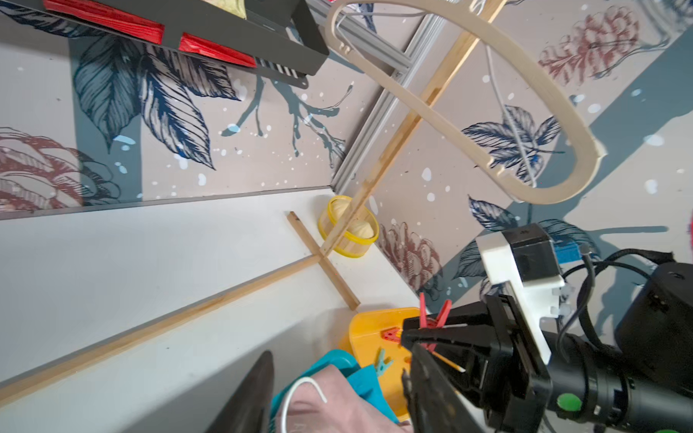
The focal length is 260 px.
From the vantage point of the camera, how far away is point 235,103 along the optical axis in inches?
20.82

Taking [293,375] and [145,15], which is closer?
[145,15]

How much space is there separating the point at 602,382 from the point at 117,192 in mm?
697

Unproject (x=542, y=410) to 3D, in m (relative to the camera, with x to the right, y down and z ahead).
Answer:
(0.132, 0.123, 0.180)

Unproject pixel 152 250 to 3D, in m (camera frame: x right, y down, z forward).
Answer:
(-0.334, 0.054, 0.434)

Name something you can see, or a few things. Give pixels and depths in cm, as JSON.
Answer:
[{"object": "red clothespin", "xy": [389, 334], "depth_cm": 57.1}]

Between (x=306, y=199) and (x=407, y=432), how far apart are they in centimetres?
56.9

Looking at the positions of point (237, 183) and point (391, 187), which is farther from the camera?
point (391, 187)

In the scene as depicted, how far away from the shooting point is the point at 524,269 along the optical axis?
0.192m

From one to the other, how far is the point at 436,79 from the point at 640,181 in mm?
441

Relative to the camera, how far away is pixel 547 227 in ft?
1.926

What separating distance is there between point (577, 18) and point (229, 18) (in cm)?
64.1

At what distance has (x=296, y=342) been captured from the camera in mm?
460

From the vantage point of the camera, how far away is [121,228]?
43.2 centimetres

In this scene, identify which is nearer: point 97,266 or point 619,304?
point 97,266

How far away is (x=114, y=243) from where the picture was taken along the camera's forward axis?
1.346ft

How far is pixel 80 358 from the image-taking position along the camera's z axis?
29.6cm

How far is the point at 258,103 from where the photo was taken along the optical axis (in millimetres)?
564
